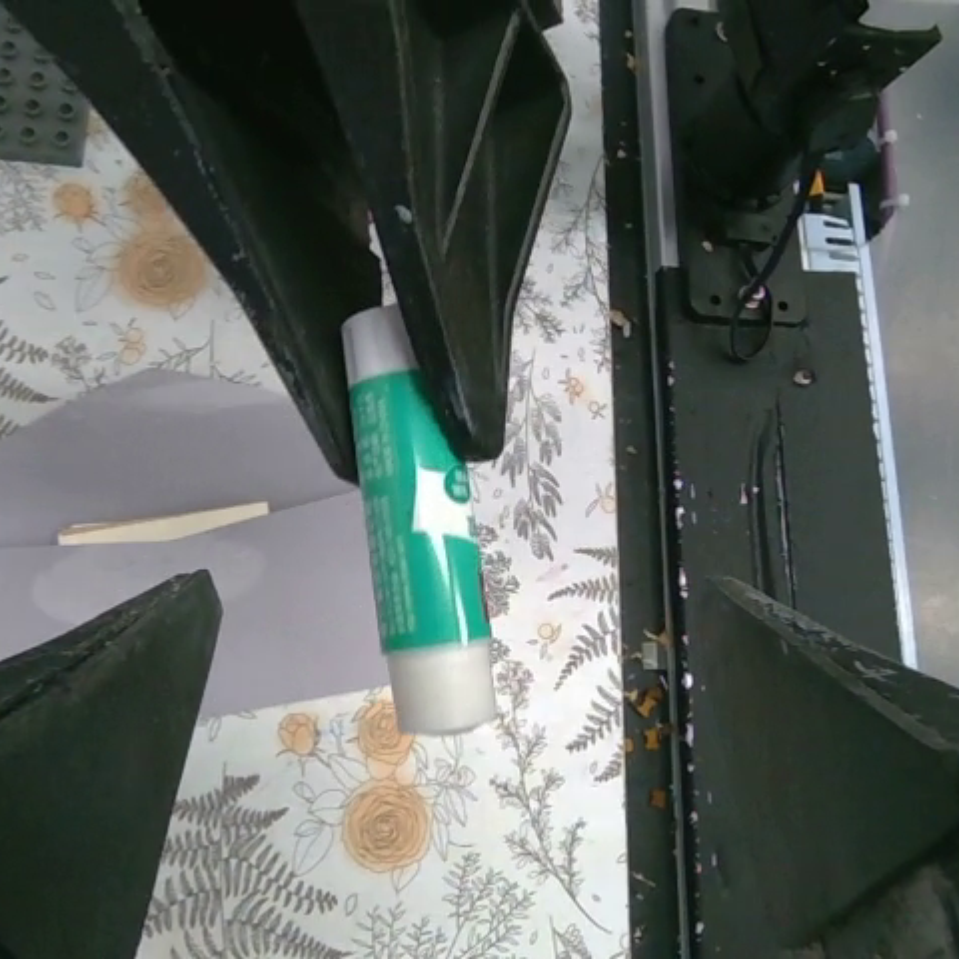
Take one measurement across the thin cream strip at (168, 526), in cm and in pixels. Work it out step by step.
Real span ≈ 9.4 cm
Opposite edges: (58, 541), (266, 514)
Span in the image = √((266 - 58)² + (541 - 514)²) = 210 px
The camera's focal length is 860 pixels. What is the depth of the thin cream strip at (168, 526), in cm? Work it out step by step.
Distance from the camera = focal length · real span / span in the image = 860 · 9.4 / 210 = 38.5 cm
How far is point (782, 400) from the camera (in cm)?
46.7
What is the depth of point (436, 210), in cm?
13.9
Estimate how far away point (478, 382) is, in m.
0.15
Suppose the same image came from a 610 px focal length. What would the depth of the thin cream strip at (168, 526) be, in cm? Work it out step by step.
Distance from the camera = focal length · real span / span in the image = 610 · 9.4 / 210 = 27.3 cm
